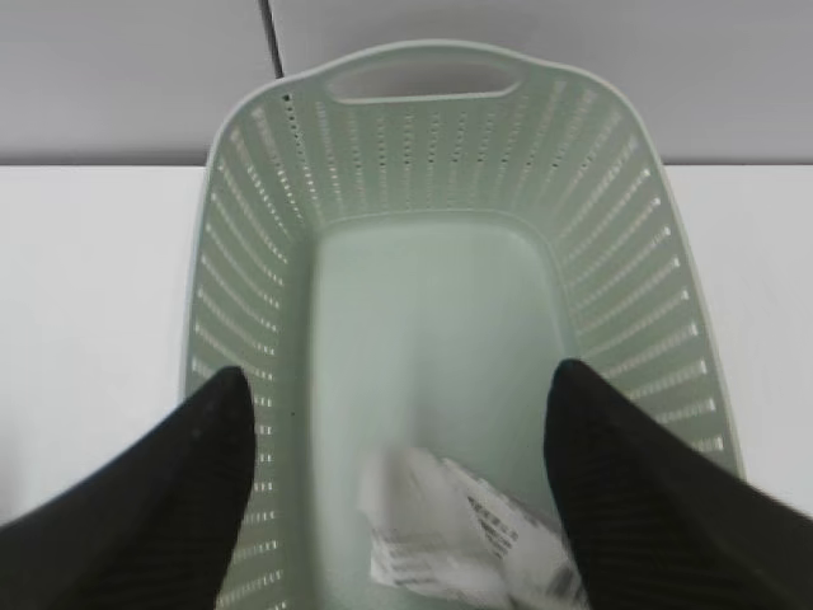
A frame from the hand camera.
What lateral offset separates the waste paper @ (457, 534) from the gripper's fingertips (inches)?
0.9 inches to the right, roughly.

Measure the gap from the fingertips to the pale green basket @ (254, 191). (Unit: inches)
Around 5.1 inches, I'd say.

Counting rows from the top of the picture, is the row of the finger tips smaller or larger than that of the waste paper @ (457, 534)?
The row number is smaller for the finger tips.

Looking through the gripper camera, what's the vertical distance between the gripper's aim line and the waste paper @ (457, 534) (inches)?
You need 4.5 inches down.

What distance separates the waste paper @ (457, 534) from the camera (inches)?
Estimated at 9.5 inches.

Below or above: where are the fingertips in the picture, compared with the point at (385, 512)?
The fingertips appear above the point at (385, 512) in the picture.

